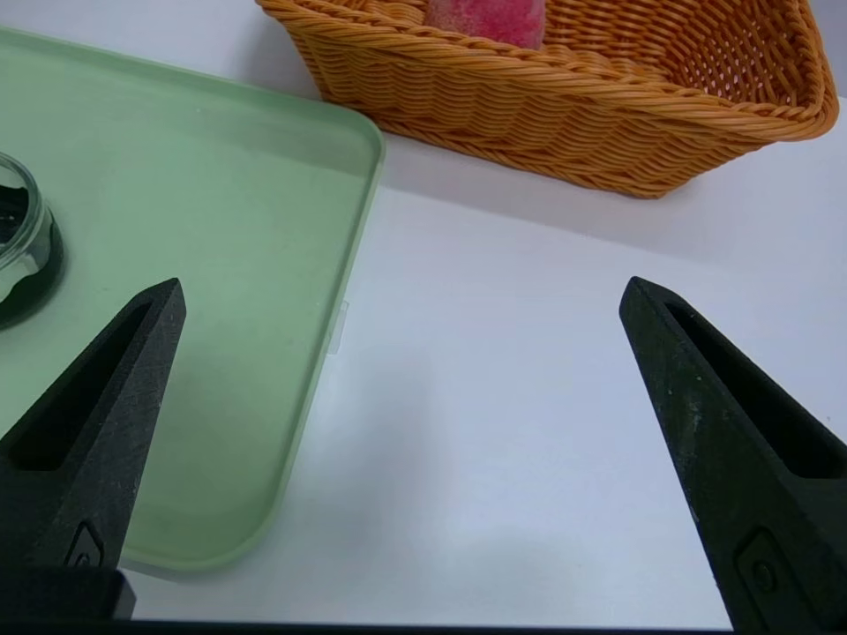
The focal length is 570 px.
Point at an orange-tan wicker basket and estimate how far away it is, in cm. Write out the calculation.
Position in the image: (505, 100)
Edge pixels: (326, 98), (836, 98)
Size in the image = 836 - 326 = 510 px
Actual size: about 26.1 cm
Depth = focal length * actual size / size in the image = 570 * 26.1 / 510 = 29.2 cm
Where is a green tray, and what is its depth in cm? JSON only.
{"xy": [207, 175], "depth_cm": 32.4}
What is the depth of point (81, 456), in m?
0.07
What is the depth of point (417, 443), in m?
0.25
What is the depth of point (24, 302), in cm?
25.1
